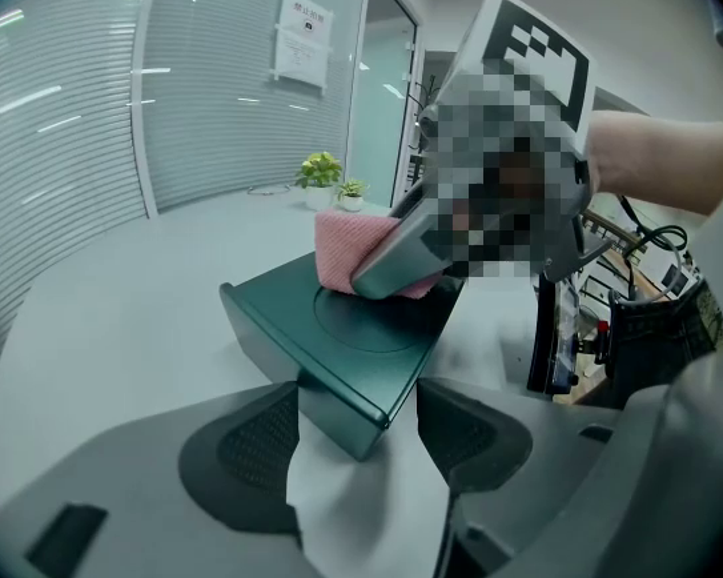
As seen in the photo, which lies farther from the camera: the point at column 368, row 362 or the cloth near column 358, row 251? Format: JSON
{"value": "cloth near column 358, row 251"}

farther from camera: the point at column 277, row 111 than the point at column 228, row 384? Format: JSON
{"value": true}

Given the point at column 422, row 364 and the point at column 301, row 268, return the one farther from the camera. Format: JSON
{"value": "point at column 301, row 268"}

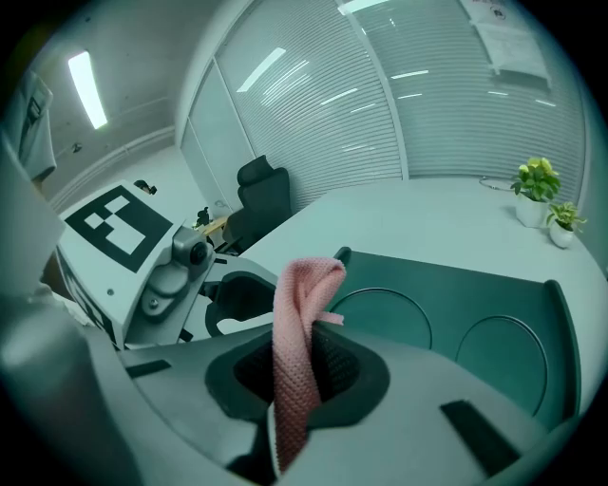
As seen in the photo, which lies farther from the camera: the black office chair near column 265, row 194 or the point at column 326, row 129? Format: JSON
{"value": "black office chair near column 265, row 194"}

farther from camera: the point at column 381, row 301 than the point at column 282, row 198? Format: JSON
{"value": false}

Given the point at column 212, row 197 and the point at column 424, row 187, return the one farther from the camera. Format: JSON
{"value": "point at column 212, row 197"}

